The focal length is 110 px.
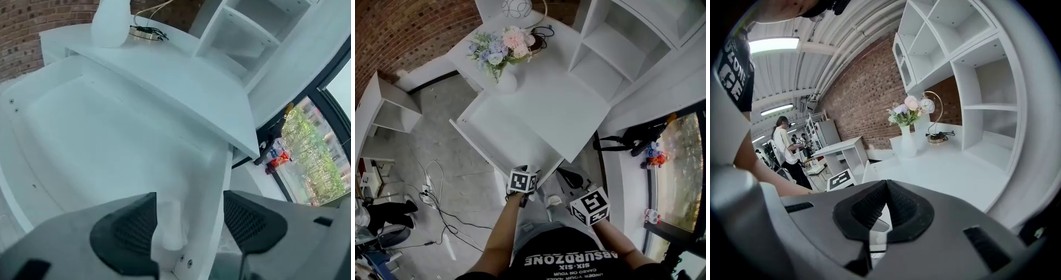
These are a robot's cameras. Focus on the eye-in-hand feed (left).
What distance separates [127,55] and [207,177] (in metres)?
0.364

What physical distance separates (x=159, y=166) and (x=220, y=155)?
149mm

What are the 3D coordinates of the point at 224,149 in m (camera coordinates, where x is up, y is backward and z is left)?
(-0.022, -0.249, -0.119)

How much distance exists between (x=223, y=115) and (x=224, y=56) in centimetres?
55.3

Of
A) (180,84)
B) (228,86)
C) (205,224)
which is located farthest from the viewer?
(228,86)

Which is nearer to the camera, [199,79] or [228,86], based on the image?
[199,79]

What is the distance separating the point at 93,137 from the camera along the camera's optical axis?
227 mm

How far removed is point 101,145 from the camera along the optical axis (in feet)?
0.738

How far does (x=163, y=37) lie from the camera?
1.723 feet

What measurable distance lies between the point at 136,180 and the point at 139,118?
0.525 feet

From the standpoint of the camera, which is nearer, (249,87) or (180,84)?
(180,84)

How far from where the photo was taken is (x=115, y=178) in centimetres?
20.2

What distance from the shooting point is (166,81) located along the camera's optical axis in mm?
208

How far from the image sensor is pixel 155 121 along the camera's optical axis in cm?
30.5

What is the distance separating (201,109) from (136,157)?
168 millimetres

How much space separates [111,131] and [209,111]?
0.739 feet

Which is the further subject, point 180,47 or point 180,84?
point 180,47

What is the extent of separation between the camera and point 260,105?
52.3 cm

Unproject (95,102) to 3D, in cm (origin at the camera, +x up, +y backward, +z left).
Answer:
(10.1, -27.4, 22.4)

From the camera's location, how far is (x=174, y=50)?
0.400m

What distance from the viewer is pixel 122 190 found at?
19.6 centimetres

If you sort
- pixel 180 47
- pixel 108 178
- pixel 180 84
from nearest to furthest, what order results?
pixel 108 178 → pixel 180 84 → pixel 180 47

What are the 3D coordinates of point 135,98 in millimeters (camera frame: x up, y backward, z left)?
(109, -282, 108)
